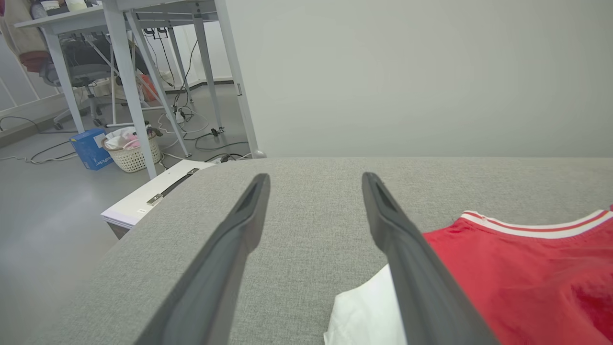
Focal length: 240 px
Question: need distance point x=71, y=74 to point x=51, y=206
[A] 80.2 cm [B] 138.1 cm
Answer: B

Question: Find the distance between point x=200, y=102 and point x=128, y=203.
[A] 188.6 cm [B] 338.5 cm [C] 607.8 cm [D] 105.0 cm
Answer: A

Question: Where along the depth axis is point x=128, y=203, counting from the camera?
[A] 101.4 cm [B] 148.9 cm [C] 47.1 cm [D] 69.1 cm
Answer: D

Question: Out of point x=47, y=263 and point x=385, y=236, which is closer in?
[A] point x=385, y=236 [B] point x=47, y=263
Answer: A

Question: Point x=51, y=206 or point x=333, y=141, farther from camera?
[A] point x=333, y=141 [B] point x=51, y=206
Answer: B

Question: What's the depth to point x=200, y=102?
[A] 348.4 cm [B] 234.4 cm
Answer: B

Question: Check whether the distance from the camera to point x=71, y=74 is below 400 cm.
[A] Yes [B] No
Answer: A

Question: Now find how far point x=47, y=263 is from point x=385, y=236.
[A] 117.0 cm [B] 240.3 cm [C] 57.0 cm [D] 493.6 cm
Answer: A

